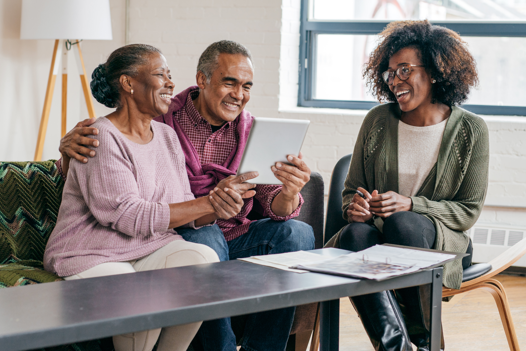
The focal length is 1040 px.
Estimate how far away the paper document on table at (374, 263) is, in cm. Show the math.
Opposite edges: (294, 267), (455, 255)
Real size ~ 38.7 cm
Size in the image = sqrt((455 - 294)**2 + (267 - 255)**2) = 161 px
Distance = focal length * real size / size in the image = 1040 * 38.7 / 161 = 250.0 cm
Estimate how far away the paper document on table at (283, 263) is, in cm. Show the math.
Opposite edges: (238, 258), (329, 258)
Real size ~ 22.3 cm
Size in the image = 329 - 238 = 91 px
Distance = focal length * real size / size in the image = 1040 * 22.3 / 91 = 254.9 cm
